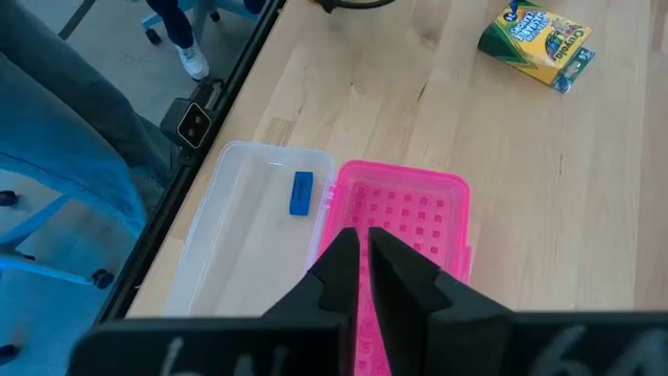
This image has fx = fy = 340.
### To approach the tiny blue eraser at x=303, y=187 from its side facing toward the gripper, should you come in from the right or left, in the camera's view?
right

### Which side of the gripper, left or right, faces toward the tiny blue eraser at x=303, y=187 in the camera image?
left

